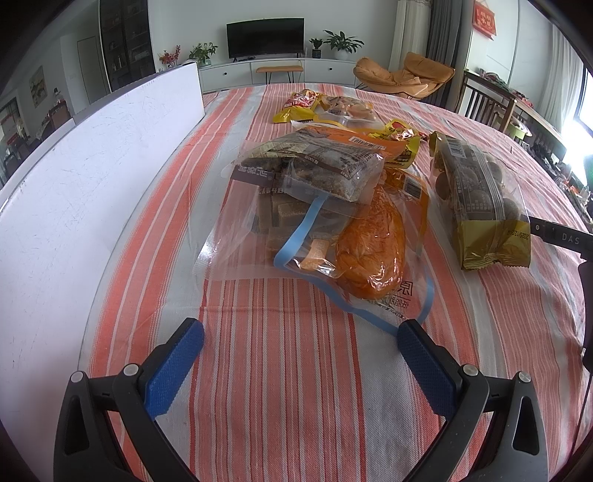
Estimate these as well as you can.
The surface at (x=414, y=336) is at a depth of 9.4 cm.
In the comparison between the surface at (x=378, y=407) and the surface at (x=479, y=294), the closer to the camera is the surface at (x=378, y=407).
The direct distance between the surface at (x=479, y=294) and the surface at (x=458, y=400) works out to 10.6 cm.
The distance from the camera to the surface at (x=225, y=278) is 13.4 cm.
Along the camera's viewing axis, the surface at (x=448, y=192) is 15.6 cm out.
